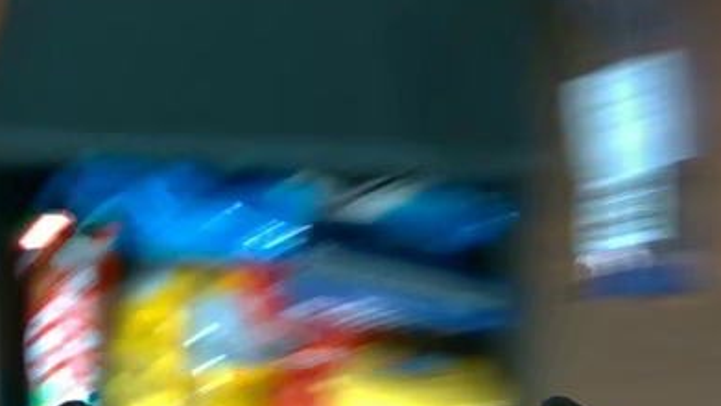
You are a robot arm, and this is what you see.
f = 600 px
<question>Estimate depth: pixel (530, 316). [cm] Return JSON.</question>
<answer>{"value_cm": 27.8}</answer>
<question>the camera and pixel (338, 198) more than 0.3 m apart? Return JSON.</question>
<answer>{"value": false}</answer>
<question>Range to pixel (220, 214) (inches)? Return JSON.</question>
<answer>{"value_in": 9.2}</answer>
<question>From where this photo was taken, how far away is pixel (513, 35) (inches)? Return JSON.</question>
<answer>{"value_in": 8.2}</answer>
